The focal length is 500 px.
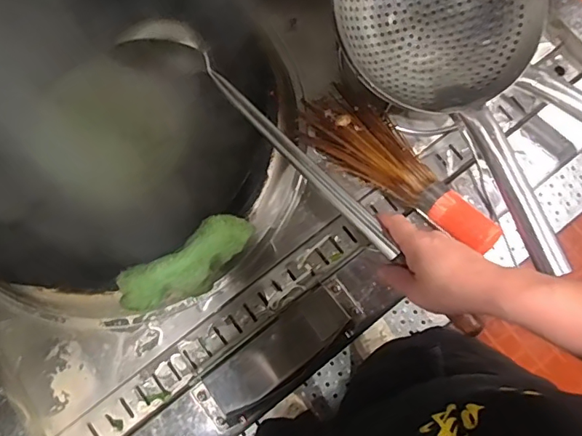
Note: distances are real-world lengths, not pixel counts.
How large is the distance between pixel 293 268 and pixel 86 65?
36.3 cm

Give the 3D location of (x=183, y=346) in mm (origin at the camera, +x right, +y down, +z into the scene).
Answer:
(-144, 173, 666)

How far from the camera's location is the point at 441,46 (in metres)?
0.702

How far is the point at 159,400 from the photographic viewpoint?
2.129ft

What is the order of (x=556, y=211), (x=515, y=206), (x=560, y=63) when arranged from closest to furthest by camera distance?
(x=515, y=206), (x=560, y=63), (x=556, y=211)

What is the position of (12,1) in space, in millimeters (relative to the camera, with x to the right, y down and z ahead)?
(-262, -204, 465)

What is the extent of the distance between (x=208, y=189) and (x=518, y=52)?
0.452m

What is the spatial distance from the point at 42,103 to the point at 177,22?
184 mm

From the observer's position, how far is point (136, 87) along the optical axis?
49.7cm

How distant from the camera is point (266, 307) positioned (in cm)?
67.4

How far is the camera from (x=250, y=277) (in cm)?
68.2

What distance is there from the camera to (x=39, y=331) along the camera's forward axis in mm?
703

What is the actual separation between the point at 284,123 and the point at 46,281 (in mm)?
362

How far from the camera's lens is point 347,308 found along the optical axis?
2.051ft

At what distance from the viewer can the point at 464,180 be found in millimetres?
664

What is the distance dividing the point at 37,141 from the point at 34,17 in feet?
0.415

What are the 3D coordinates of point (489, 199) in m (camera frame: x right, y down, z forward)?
(0.265, -0.025, 0.664)

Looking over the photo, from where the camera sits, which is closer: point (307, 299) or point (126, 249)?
point (126, 249)

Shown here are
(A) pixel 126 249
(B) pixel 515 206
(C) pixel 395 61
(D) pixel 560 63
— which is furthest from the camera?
(D) pixel 560 63

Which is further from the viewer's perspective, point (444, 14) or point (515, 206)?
point (444, 14)

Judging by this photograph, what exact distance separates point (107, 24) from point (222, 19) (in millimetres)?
131

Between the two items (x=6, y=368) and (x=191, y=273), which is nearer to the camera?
(x=191, y=273)

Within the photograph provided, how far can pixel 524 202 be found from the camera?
1.921ft
